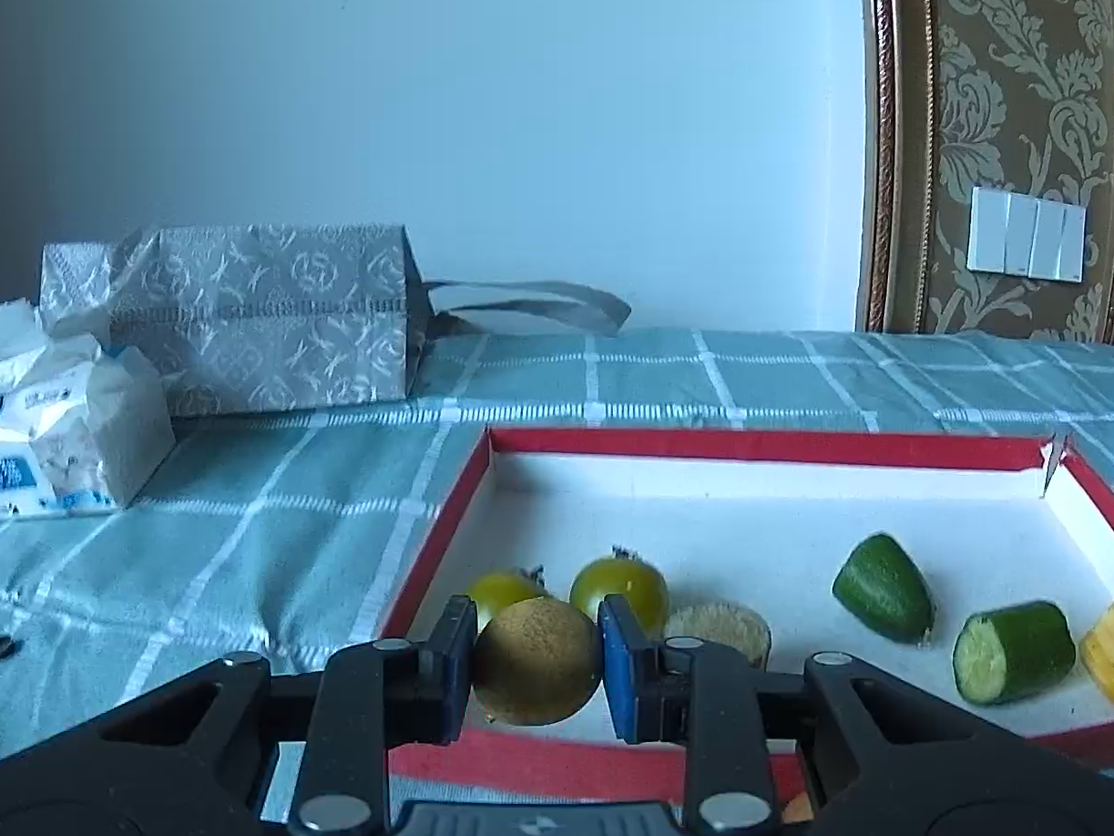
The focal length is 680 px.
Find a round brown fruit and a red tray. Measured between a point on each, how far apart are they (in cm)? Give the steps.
Round brown fruit: at (537, 674), depth ≈ 12.2 cm
Red tray: at (772, 446), depth ≈ 32.0 cm
Gap across the image ≈ 12.2 cm
Depth gap = 32.0 - 12.2 = 19.8 cm
Distance = √(gap across the image² + depth gap²) = √(12.2² + 19.8²) = 23.3 cm
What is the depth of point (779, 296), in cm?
70.1
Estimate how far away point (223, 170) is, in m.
0.66
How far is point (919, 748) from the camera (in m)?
0.07
